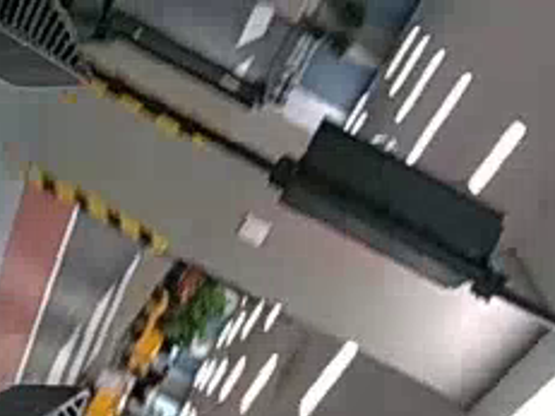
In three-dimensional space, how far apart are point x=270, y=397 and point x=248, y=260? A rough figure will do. Close to 12 feet.
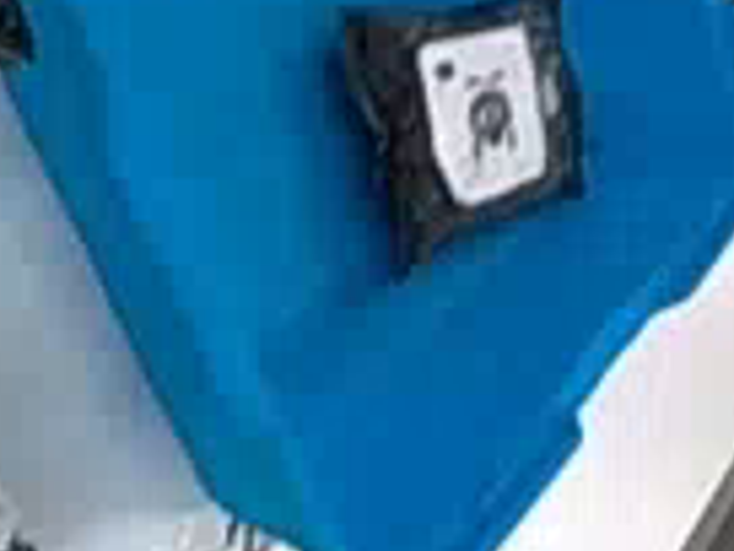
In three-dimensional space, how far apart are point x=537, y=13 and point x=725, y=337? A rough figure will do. Close to 1 foot.
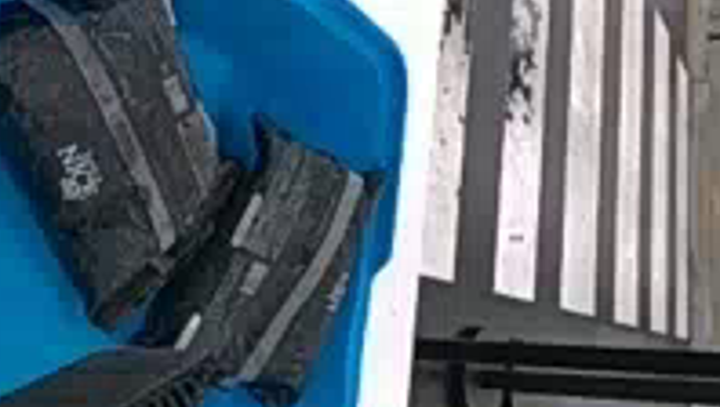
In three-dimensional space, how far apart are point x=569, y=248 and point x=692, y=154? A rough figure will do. Close to 12 feet.
